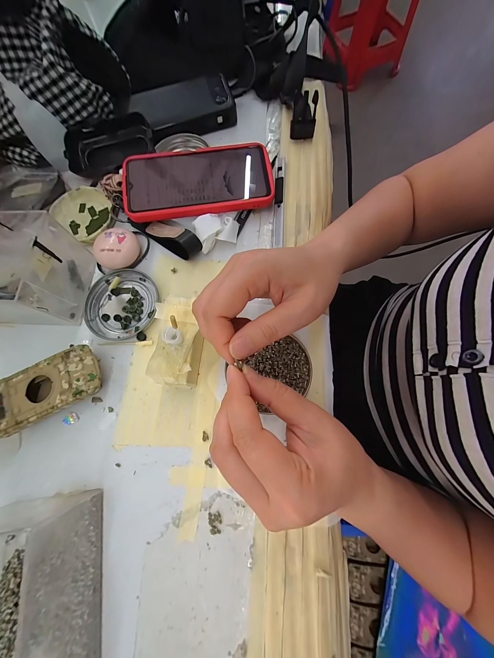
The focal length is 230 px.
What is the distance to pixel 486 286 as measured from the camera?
0.573 ft

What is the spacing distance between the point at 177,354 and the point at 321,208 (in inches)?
9.17

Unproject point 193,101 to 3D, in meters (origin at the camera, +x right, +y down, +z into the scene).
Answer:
(-0.070, -0.303, 0.310)

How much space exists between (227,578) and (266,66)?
58.3 cm

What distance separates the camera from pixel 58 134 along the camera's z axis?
284mm

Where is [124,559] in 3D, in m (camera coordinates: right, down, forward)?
(-0.102, 0.193, 0.195)

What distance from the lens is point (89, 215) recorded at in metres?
0.29

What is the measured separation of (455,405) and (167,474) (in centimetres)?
24.5

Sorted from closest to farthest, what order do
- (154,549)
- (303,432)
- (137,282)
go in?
(303,432)
(154,549)
(137,282)

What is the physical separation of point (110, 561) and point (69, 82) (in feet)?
1.61

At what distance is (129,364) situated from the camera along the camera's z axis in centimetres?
23.9

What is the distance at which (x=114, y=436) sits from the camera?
0.721 feet

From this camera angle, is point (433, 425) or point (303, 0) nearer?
point (433, 425)

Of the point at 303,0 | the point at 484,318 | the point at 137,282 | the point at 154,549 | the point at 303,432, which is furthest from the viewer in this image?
the point at 303,0

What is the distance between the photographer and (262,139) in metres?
0.33

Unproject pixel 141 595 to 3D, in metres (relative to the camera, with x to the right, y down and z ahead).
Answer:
(-0.085, 0.214, 0.187)

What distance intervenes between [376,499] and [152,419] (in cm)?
19.1

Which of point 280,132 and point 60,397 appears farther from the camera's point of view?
point 280,132

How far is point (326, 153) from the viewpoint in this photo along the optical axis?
0.31m

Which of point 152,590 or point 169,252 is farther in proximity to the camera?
point 169,252

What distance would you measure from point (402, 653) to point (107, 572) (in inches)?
19.99

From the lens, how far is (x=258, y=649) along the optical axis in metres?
0.17

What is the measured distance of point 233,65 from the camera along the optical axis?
0.33 meters
